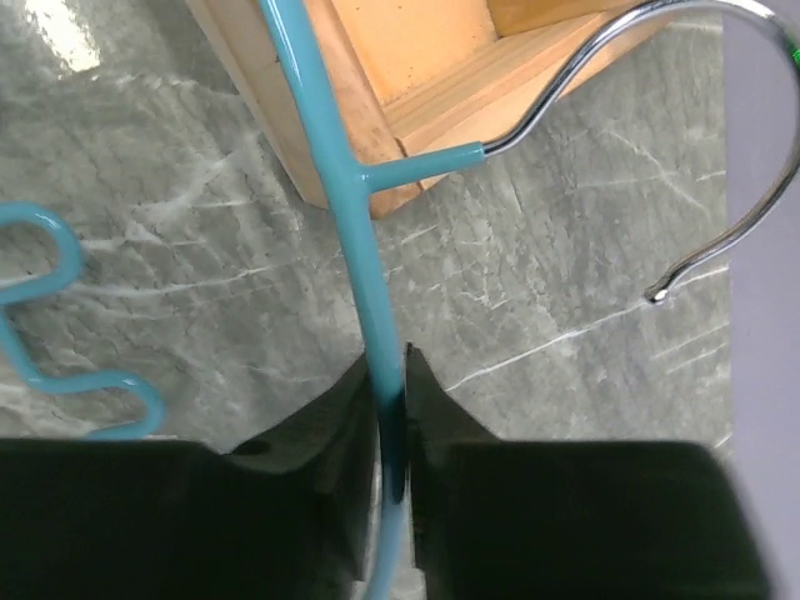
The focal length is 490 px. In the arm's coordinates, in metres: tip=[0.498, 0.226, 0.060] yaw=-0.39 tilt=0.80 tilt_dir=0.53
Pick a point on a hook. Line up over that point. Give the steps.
Hook: pixel (31, 213)
Where the gripper would land: (333, 319)
Offset right in the picture ≈ -0.085 m
Offset up in the picture ≈ 0.045 m
Picture right, in the arm's axes = (cos(yaw), sin(yaw)) = (cos(-0.39), sin(-0.39)) = (0.925, -0.380)
Picture up, in the arm's axes = (-sin(yaw), cos(yaw)) = (0.380, 0.925)
Move = offset right × picture right + offset up × picture up = -0.085 × (0.925, -0.380) + 0.045 × (0.380, 0.925) = (-0.062, 0.074) m
New position = tip + move = (0.498, 0.226) + (-0.062, 0.074) = (0.436, 0.300) m
Distance to move = √((-0.062)² + 0.074²) = 0.097 m
Lined up already (within 0.02 m)? 0.097 ≥ 0.02, so no
